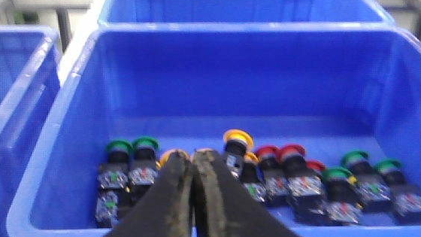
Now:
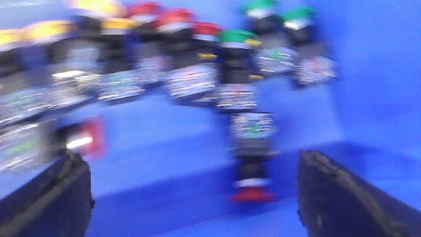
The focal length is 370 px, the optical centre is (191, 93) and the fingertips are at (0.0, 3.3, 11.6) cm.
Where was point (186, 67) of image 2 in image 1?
[300, 177]
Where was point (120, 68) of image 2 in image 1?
[252, 182]
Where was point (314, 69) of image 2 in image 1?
[409, 202]
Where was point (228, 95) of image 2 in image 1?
[336, 208]
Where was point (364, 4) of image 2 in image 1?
out of view
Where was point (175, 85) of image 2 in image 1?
[293, 189]
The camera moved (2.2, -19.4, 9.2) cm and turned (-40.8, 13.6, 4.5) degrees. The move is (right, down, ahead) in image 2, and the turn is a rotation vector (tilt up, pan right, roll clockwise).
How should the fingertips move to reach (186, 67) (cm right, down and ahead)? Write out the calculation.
Same point in image 1: (300, 177)
Lens distortion: small
Without the rotation = (300, 177) rotated by (40.8, -13.6, -4.5) degrees = (207, -109)
Parallax in y = -109 - 67 = -176 px
Pixels from centre = -109 - 93 = -202 px
Depth = (focal length · move down - pixels from centre · move ahead) / parallax = (370 · (-19.4) - (-202) · 9.2) / (-176) = (-7178 - (-1858.4)) / (-176) = -5319.6 / (-176) = 30.2 cm
Right of the camera = (x - centre x) · depth / focal length = (186 - 191) · 30.2 / 370 = -0.4 cm
Down from the camera = (y - centre y) · depth / focal length = (67 - 93) · 30.2 / 370 = -2.1 cm
From the fingertips = (right, down, depth) - fingertips = (-0.4, -2.1, 30.2) - (0.0, 3.3, 11.6) = (-0.4, -5.4, 18.6) cm
Between the fingers? no
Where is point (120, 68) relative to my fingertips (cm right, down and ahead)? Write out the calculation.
Same point in image 1: (252, 182)
Lens distortion: small
Without the rotation = (252, 182) rotated by (40.8, -13.6, -4.5) degrees = (157, -100)
Parallax in y = -100 - 68 = -168 px
Pixels from centre = -100 - 93 = -193 px
Depth = (focal length · move down - pixels from centre · move ahead) / parallax = (370 · (-19.4) - (-193) · 9.2) / (-168) = (-7178 - (-1775.6)) / (-168) = -5402.4 / (-168) = 32.2 cm
Right of the camera = (x - centre x) · depth / focal length = (120 - 191) · 32.2 / 370 = -6.2 cm
Down from the camera = (y - centre y) · depth / focal length = (68 - 93) · 32.2 / 370 = -2.2 cm
From the fingertips = (right, down, depth) - fingertips = (-6.2, -2.2, 32.2) - (0.0, 3.3, 11.6) = (-6.2, -5.5, 20.6) cm
Between the fingers? no
